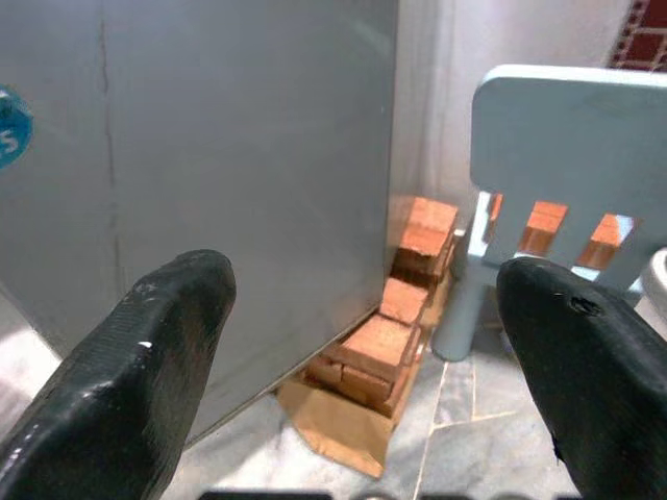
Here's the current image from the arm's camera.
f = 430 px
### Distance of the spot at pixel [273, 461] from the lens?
80.4 centimeters

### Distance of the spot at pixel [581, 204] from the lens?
59.7 centimeters

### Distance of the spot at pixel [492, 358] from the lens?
93.8 centimeters

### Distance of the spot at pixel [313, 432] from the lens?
82.0 centimeters

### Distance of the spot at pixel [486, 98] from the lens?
53.4 centimeters

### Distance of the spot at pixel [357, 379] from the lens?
80.4 centimeters

